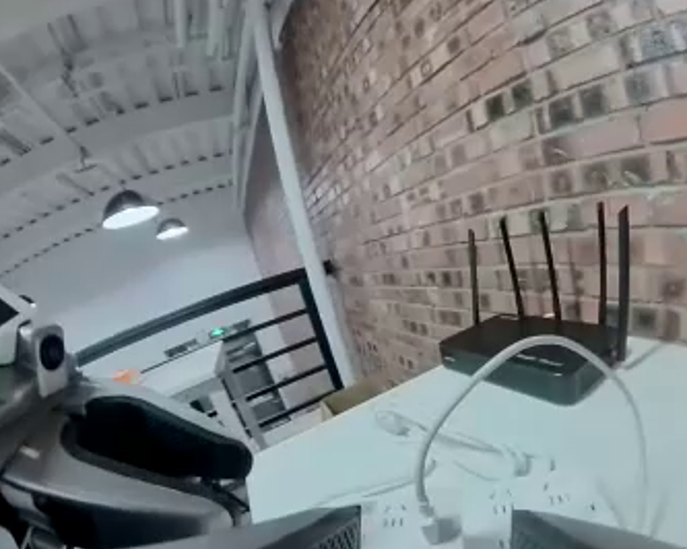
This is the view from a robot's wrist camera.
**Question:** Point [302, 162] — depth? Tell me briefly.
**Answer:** Around 189.8 centimeters.

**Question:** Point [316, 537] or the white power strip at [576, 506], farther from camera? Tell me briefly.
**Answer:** I think the white power strip at [576, 506].

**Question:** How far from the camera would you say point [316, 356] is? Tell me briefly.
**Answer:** Around 190.5 centimeters.

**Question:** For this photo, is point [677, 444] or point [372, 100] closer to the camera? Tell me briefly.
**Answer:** Closer: point [677, 444]

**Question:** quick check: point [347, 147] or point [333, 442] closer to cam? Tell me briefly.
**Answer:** Point [333, 442], by the look of it.

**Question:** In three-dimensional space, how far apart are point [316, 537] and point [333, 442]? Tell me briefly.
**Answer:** They're about 32.4 centimeters apart.

